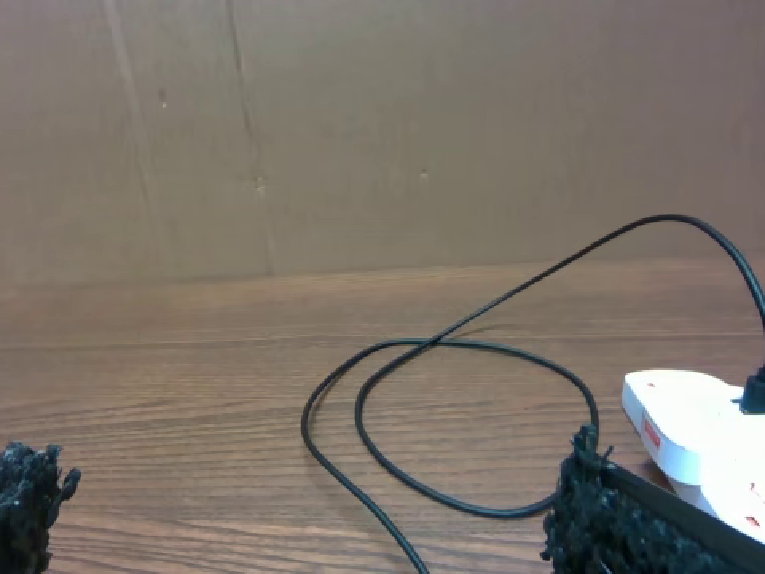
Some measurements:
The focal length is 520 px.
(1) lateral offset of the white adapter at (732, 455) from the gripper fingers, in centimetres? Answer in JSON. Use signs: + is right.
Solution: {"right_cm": 21.6}
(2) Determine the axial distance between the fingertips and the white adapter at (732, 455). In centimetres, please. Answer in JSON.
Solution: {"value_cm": 13.4}
